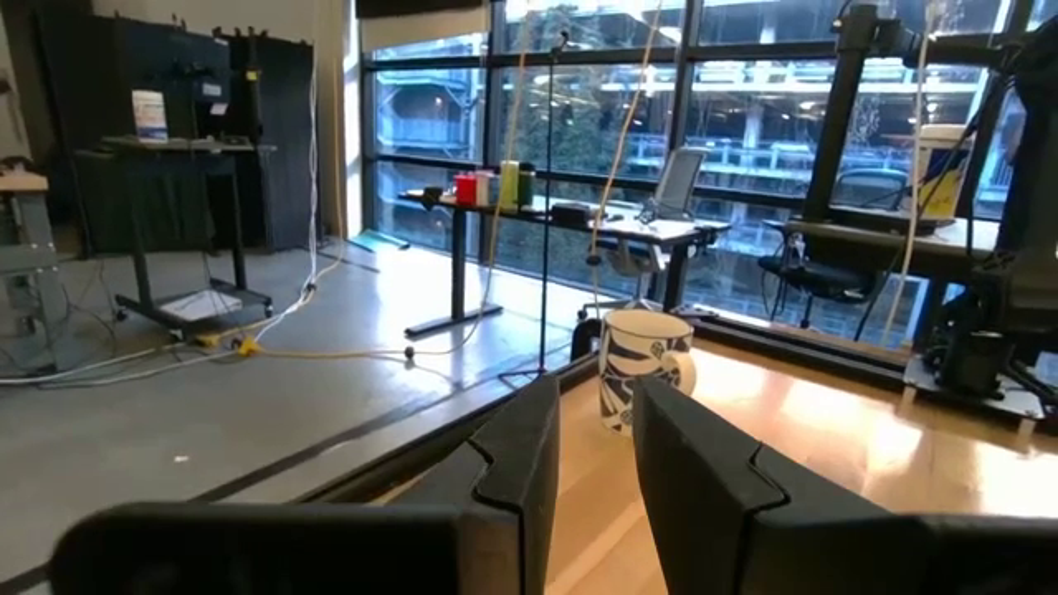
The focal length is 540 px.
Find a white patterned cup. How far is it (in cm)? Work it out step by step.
Location: (648, 336)
Edge pixels: (600, 372), (695, 372)
Apparent size = 695 − 600 = 95 px
Actual size ≈ 8.7 cm
Distance = focal length × actual size / apparent size = 540 × 8.7 / 95 = 49.5 cm
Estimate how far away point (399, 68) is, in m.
4.423
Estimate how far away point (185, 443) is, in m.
1.899
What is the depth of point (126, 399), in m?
2.159
